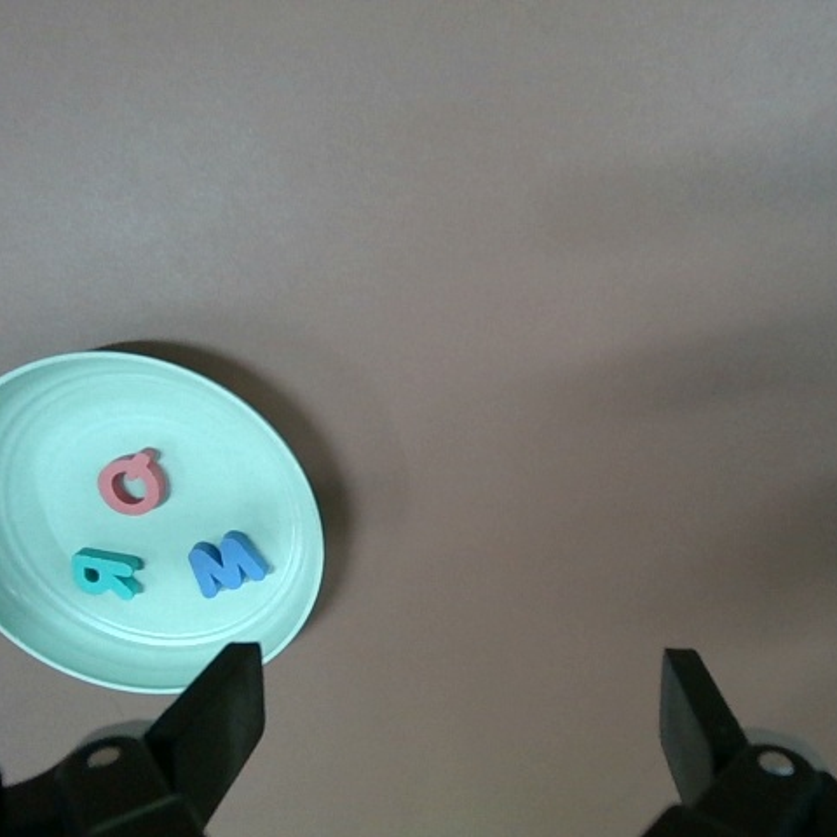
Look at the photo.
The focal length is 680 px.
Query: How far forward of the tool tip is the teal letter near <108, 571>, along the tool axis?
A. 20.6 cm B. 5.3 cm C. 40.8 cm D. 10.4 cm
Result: A.
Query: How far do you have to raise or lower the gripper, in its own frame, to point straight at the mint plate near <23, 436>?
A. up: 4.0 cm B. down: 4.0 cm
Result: A.
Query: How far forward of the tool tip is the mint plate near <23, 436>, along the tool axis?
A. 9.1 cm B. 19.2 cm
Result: B.
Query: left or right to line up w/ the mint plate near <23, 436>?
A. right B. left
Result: B.
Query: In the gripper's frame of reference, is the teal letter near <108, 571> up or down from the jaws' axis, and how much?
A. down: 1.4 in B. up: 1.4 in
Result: A.
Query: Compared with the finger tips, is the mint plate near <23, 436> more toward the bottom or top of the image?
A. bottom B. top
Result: B.
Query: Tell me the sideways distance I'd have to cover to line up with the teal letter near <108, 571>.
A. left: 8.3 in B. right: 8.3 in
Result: A.
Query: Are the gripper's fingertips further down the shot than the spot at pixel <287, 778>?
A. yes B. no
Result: B.
